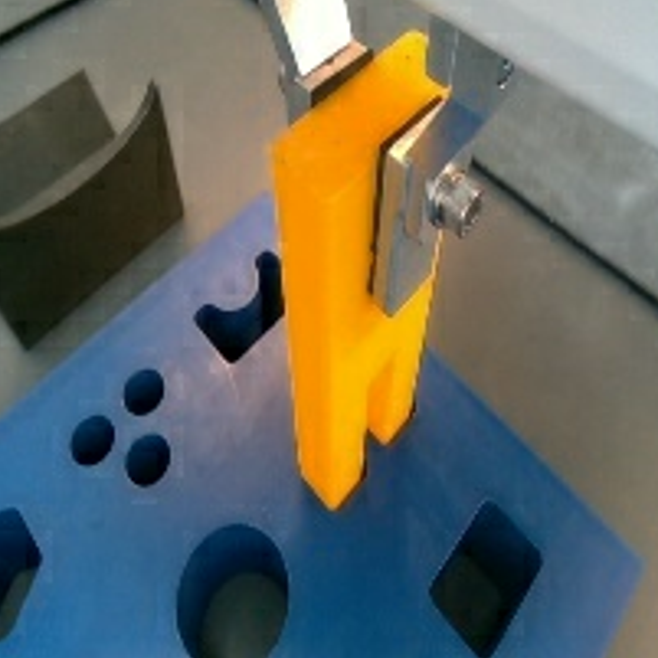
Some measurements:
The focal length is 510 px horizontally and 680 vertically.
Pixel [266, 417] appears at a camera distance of 22.7 centimeters.
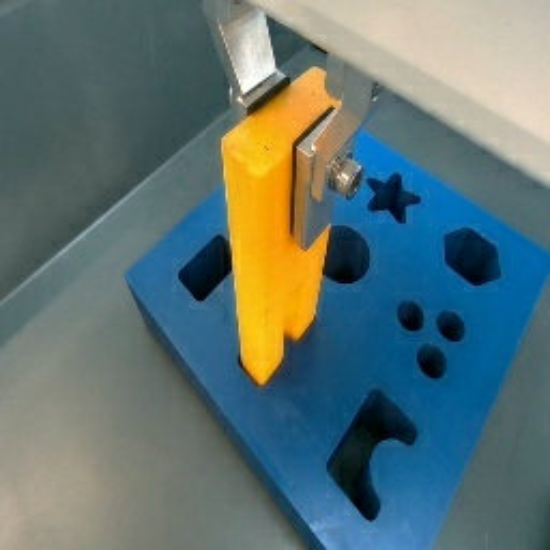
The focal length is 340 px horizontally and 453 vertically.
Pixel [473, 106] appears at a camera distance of 6.4 centimeters.
